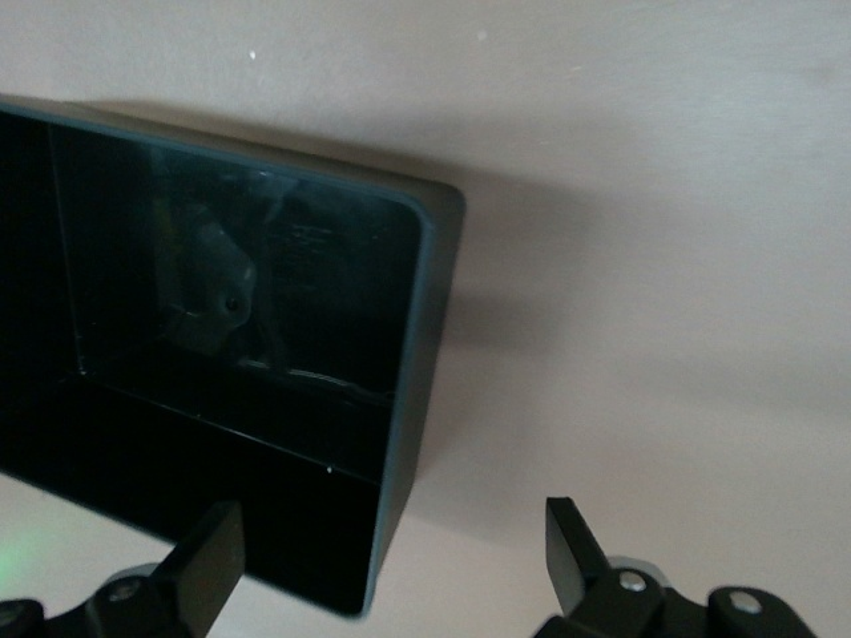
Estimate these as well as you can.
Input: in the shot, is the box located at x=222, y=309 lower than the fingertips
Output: no
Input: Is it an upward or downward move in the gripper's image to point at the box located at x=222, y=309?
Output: up
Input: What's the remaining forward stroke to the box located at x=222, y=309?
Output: 8.3 inches
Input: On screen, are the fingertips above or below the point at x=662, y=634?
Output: above
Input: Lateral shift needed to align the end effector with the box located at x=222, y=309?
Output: left 5.3 inches
